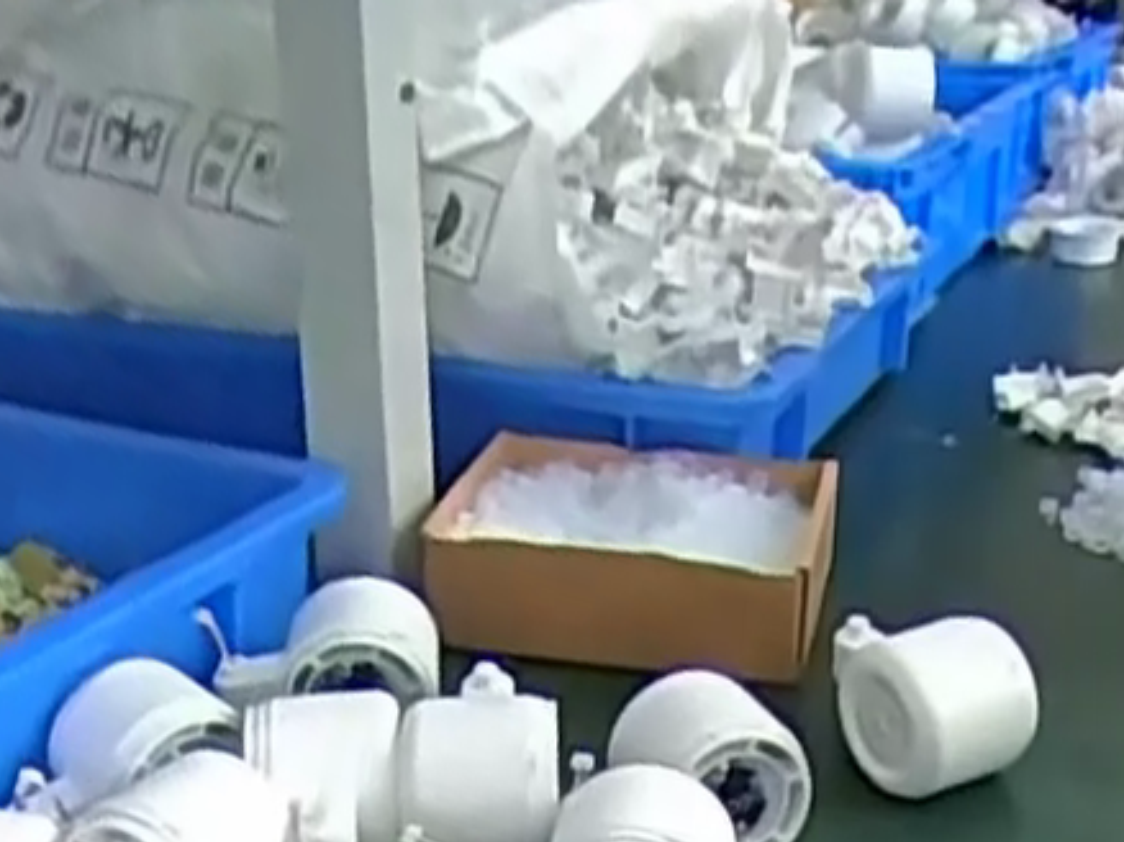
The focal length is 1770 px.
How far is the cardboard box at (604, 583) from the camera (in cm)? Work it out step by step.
Opposite edges: (420, 539), (830, 573)
Physical size ≈ 18.2 cm
Size in the image = √((830 − 420)² + (573 − 539)²) = 411 px
Depth = focal length × physical size / size in the image = 1770 × 18.2 / 411 = 78.4 cm
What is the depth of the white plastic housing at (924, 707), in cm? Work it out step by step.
Opposite edges: (836, 709), (1040, 709)
Physical size ≈ 7.5 cm
Size in the image = 1040 − 836 = 204 px
Depth = focal length × physical size / size in the image = 1770 × 7.5 / 204 = 65.1 cm
